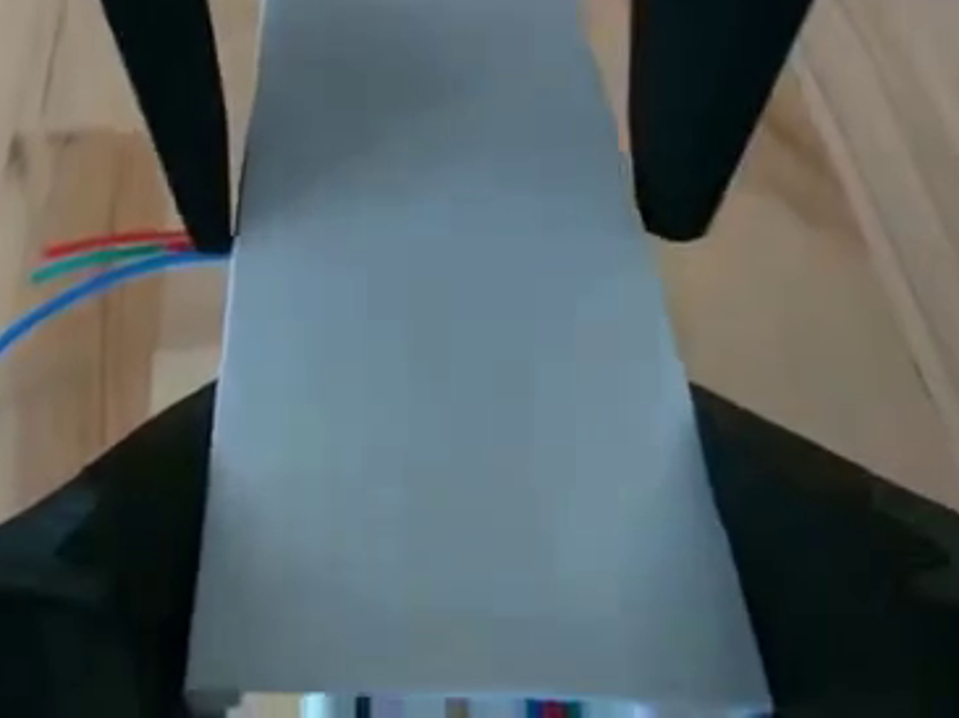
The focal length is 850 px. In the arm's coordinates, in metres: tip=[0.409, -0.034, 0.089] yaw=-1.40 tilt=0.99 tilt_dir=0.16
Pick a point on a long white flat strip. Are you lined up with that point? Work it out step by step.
Long white flat strip: pixel (431, 300)
Going straight down, the gripper lands at: (452, 401)
Offset right in the picture ≈ -0.003 m
Offset up in the picture ≈ 0.004 m
Picture right, in the arm's axes = (cos(yaw), sin(yaw)) = (cos(-1.40), sin(-1.40)) = (0.170, -0.985)
Picture up, in the arm's axes = (-sin(yaw), cos(yaw)) = (0.985, 0.170)
Move = offset right × picture right + offset up × picture up = -0.003 × (0.170, -0.985) + 0.004 × (0.985, 0.170) = (0.003, 0.004) m
New position = tip + move = (0.409, -0.034) + (0.003, 0.004) = (0.412, -0.030) m
Distance to move = √(0.003² + 0.004²) = 0.005 m
Lined up (within 0.02 m)? 0.005 < 0.02, so yes
